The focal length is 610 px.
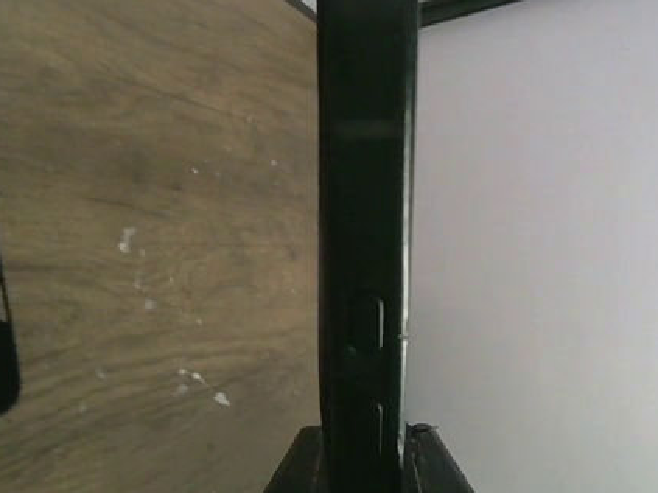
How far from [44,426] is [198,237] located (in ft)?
0.632

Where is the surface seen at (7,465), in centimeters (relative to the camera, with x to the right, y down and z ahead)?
(-16.0, 10.9, 31.0)

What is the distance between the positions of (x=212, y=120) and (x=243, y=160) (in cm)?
5.3

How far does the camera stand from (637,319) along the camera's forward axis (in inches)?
30.91

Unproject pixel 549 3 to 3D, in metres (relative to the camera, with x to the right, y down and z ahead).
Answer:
(0.308, -0.339, 0.828)

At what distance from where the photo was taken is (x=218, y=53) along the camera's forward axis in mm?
560

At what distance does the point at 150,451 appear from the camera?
1.320 ft

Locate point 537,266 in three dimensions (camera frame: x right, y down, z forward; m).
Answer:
(0.291, 0.028, 0.835)

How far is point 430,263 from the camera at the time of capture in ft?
2.930

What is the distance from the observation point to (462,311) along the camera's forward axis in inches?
34.45

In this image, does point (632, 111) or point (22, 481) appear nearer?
point (22, 481)

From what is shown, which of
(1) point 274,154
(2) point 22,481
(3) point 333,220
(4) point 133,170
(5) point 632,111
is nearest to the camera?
(3) point 333,220

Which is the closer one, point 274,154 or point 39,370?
point 39,370

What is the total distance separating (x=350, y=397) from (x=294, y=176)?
602mm

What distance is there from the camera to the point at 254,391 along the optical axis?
52.8cm

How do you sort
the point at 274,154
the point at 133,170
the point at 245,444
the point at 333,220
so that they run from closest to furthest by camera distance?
the point at 333,220
the point at 133,170
the point at 245,444
the point at 274,154

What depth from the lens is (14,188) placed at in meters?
0.339

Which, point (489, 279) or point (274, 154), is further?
point (489, 279)

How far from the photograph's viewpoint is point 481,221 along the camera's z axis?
0.865 meters

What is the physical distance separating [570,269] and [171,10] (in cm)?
60.1

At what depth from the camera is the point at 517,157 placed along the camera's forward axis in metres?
0.847

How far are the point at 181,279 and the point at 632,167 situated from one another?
0.623 m

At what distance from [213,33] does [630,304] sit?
0.619 metres
